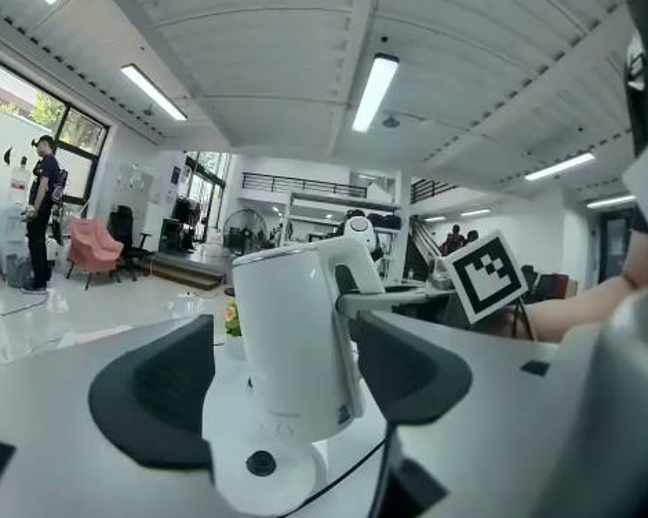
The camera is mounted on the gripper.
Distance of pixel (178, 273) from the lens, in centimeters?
308.3 cm
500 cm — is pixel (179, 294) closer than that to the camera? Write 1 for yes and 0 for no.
1
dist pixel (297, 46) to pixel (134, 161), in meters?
3.691 m
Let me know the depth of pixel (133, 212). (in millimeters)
2663 mm
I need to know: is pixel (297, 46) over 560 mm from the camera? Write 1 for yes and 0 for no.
1
